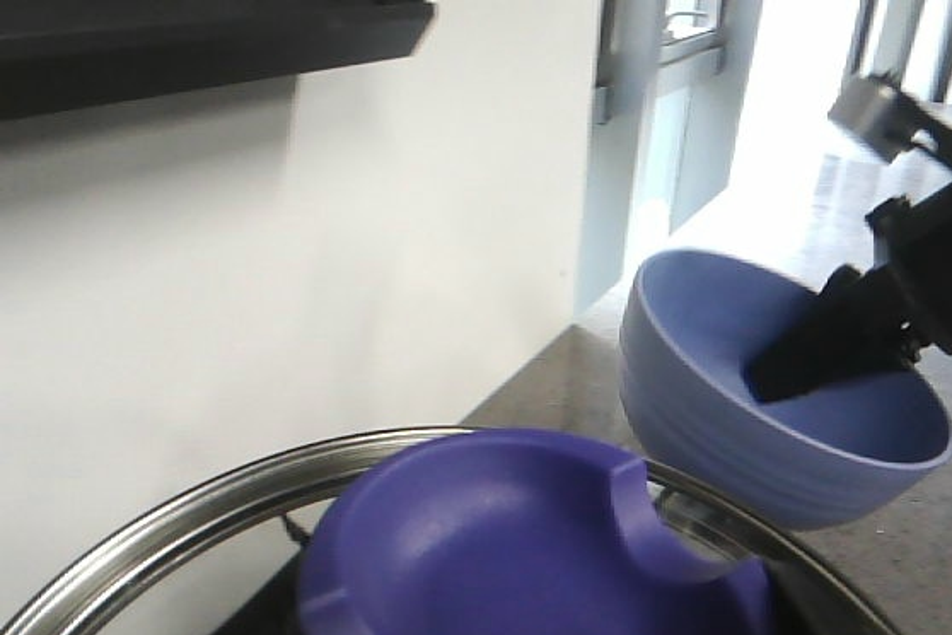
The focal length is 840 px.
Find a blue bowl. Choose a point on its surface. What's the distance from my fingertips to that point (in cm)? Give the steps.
Where the fingertips would meet: at (544, 614), depth ≈ 11.6 cm
Blue bowl: at (816, 460), depth ≈ 31.9 cm
Ahead = object depth − fingertip depth = 31.9 − 11.6 = 20.3 cm
Right of the fingertips ≈ 10.2 cm
Down from the fingertips ≈ -0.1 cm
Distance = √(ahead² + right² + down²) = √(20.3² + 10.2² + (-0.1)²) = 22.7 cm
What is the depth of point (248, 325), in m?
0.416
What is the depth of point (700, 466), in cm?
34.6
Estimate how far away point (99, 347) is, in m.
0.341
